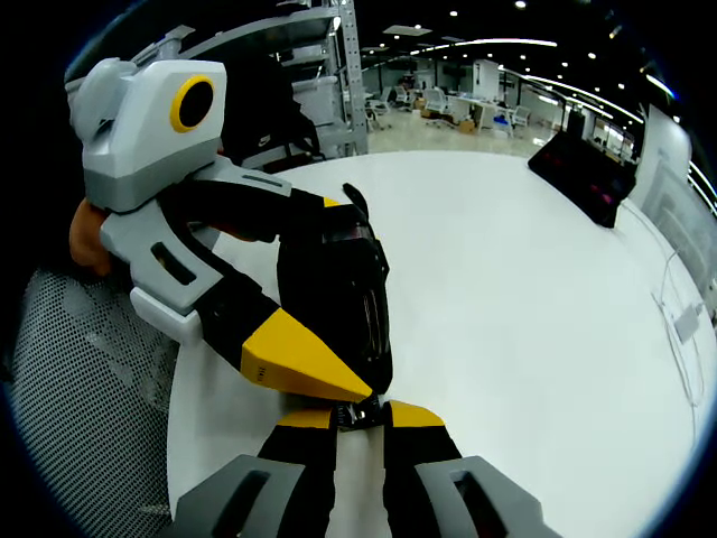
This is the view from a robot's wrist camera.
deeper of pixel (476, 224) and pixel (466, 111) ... Pixel (466, 111).
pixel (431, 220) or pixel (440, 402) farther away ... Pixel (431, 220).
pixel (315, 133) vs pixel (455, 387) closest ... Pixel (455, 387).
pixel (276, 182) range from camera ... 154 mm.
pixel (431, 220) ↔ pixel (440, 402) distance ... 178 mm.
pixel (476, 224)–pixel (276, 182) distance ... 197 mm.
